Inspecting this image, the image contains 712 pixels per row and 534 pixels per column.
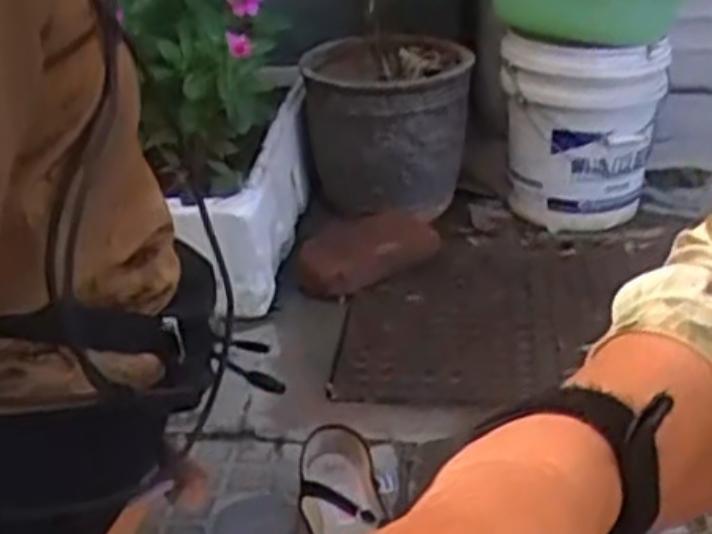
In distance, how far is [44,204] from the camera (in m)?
0.626

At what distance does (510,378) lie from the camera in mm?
1281

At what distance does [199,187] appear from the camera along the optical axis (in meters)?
1.448

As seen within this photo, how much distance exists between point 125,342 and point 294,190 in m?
0.955

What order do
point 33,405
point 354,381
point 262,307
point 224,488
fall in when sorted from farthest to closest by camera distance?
1. point 262,307
2. point 354,381
3. point 224,488
4. point 33,405

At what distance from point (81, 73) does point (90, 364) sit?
18.7 cm

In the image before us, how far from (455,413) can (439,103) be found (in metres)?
0.564

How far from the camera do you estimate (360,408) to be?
1.222m

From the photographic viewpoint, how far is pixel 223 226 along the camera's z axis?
135.6 cm

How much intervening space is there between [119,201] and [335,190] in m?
0.911

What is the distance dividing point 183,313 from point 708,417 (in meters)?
0.493

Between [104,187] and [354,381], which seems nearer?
[104,187]

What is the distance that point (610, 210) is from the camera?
1.646 m

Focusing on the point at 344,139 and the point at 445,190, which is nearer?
the point at 344,139

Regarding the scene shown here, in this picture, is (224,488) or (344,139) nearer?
(224,488)

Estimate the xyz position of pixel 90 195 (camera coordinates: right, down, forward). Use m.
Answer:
(-0.170, -0.046, 0.650)

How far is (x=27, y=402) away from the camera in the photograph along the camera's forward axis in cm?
64.2

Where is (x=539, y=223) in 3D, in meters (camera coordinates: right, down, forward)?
(0.304, -0.072, 1.674)

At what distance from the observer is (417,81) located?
60.67 inches

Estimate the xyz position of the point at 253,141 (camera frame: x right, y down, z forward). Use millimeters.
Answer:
(-151, -185, 1487)

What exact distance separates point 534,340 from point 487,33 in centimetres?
67.5

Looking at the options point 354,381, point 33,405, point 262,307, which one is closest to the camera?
point 33,405

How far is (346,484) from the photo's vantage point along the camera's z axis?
3.581 feet
